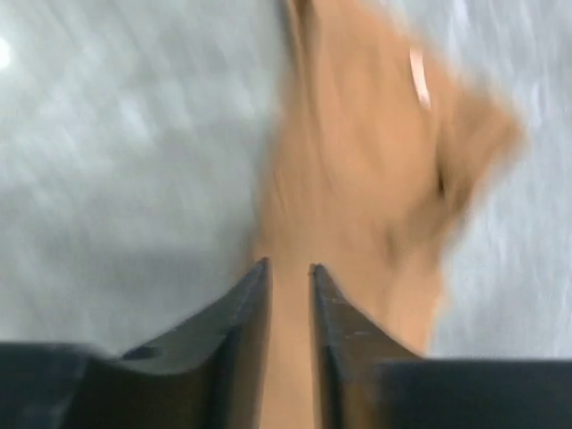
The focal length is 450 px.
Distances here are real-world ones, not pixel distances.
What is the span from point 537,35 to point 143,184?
0.384 m

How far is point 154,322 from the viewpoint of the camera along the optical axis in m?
0.250

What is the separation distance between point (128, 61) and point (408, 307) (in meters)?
0.273

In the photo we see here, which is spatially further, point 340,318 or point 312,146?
point 312,146

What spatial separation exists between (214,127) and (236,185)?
0.118 ft

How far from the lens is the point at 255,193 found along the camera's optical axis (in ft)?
0.889

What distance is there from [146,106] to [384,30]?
17.2 cm

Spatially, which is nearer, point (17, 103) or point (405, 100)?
point (17, 103)

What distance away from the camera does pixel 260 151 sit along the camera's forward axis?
0.879 ft

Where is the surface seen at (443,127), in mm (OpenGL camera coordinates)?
(126, 70, -351)

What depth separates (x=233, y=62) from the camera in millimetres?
249

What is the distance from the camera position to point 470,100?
367mm

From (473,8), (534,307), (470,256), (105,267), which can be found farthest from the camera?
(534,307)

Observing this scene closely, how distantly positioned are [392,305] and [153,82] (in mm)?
238

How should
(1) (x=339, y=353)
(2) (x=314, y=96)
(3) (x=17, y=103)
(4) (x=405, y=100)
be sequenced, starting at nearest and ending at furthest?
(1) (x=339, y=353), (3) (x=17, y=103), (2) (x=314, y=96), (4) (x=405, y=100)

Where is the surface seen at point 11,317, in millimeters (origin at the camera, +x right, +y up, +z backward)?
(-127, -48, -212)

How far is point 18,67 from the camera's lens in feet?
0.647

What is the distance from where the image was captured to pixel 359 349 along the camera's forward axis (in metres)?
0.078

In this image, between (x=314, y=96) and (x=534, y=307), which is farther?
(x=534, y=307)

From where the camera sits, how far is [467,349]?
1.412ft

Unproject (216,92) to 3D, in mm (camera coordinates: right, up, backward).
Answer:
(-38, 66, -247)

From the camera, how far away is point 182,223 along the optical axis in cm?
24.9
